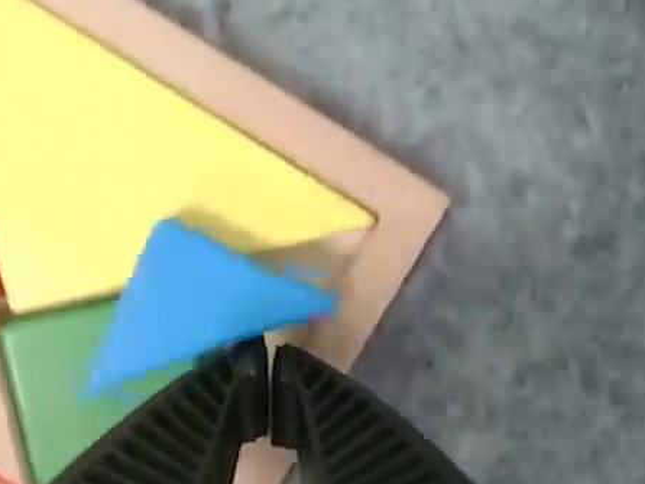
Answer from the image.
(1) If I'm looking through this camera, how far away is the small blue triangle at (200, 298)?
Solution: The small blue triangle at (200, 298) sits about 11.5cm away.
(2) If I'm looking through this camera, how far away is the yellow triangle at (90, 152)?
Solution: The yellow triangle at (90, 152) sits about 11.6cm away.
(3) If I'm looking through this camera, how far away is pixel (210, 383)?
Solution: Pixel (210, 383) sits about 11.0cm away.
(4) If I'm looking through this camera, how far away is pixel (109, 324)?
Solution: Pixel (109, 324) sits about 11.7cm away.
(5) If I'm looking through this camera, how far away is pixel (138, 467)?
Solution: Pixel (138, 467) sits about 8.9cm away.
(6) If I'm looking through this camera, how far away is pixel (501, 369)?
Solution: Pixel (501, 369) sits about 13.3cm away.
